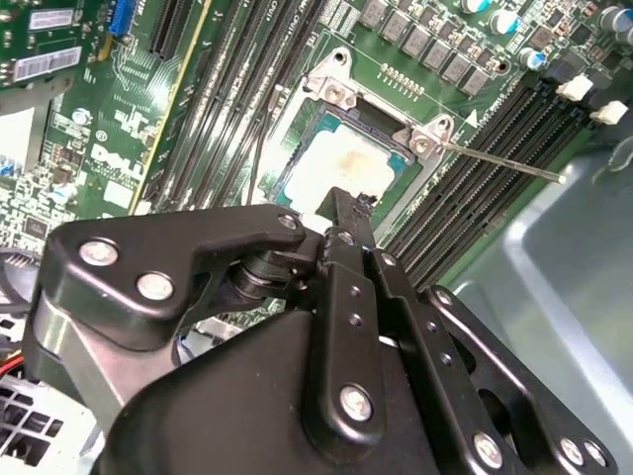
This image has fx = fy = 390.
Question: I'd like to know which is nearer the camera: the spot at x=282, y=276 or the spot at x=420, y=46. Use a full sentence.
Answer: Weighing the spot at x=282, y=276 against the spot at x=420, y=46 for camera distance, the nearer is the spot at x=282, y=276.

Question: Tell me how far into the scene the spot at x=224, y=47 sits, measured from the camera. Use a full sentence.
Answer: Relative to the camera, the spot at x=224, y=47 sits at a depth of 16.4 centimetres.

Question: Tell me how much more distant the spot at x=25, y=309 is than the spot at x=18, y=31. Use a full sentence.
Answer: Taking the spot at x=18, y=31 as the reference, the spot at x=25, y=309 is farther away by 11.6 centimetres.

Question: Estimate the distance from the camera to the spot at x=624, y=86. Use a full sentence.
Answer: By my estimate, the spot at x=624, y=86 is 16.8 centimetres from the camera.

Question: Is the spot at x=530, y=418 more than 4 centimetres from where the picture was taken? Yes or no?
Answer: yes

